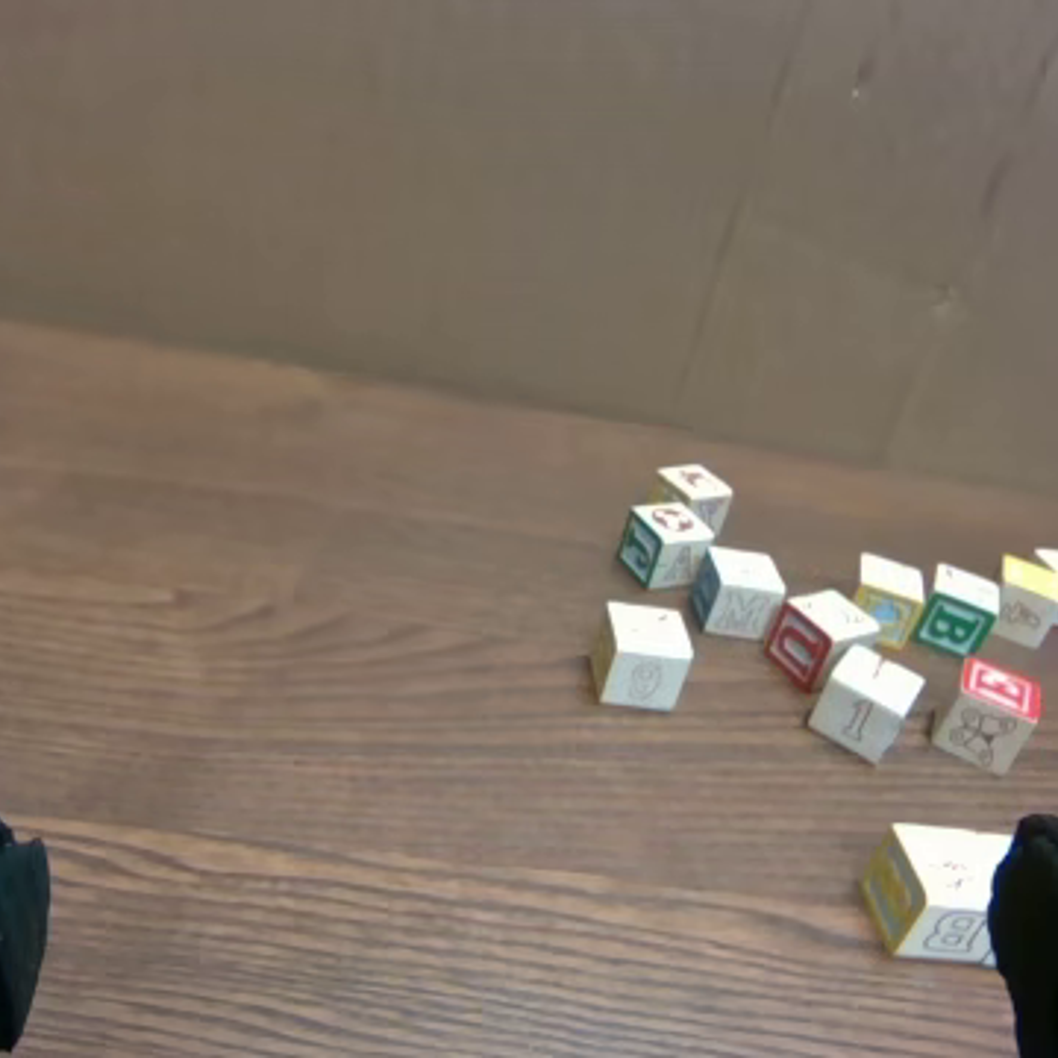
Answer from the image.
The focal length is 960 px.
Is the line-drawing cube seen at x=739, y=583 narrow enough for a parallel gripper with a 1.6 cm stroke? No
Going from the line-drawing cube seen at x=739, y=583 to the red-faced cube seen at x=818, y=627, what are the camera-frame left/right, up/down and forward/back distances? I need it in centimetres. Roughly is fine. Right: 3 cm / down: 2 cm / back: 2 cm
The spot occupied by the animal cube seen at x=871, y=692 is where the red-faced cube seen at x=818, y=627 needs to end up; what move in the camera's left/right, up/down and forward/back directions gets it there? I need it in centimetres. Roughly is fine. Right: 1 cm / down: 2 cm / back: 3 cm
